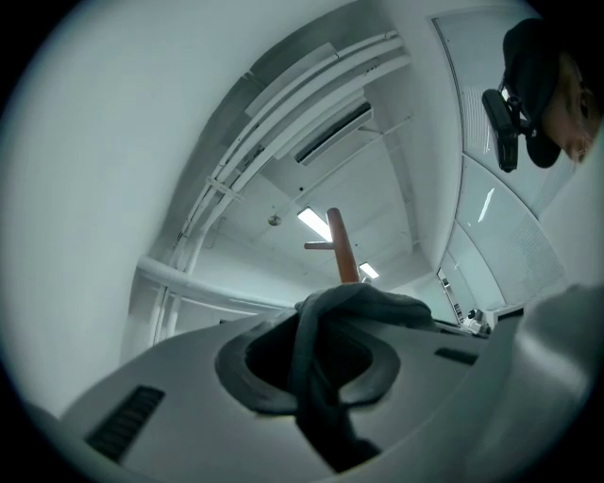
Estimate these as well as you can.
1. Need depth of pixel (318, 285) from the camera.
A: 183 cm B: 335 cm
B: 335 cm
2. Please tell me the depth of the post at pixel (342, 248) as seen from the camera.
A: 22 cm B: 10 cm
A: 22 cm
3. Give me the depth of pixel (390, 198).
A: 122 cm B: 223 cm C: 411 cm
B: 223 cm
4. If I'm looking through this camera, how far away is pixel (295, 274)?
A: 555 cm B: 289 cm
B: 289 cm
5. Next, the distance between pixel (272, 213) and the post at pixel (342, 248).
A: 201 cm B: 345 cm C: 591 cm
A: 201 cm
